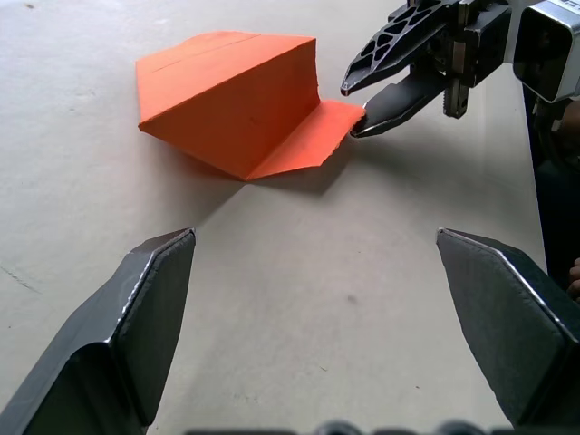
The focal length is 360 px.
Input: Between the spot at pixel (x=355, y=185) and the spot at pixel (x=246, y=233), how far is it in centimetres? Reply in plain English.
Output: Straight-line distance, the spot at pixel (x=246, y=233) to the spot at pixel (x=355, y=185): 7.7 centimetres.
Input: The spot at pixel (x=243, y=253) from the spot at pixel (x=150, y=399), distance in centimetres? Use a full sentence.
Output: The vector from the spot at pixel (x=243, y=253) to the spot at pixel (x=150, y=399) has a length of 8.6 centimetres.
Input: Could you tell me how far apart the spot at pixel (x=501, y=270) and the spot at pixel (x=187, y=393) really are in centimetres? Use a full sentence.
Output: Measured in 3D, the distance from the spot at pixel (x=501, y=270) to the spot at pixel (x=187, y=393) is 9.8 centimetres.
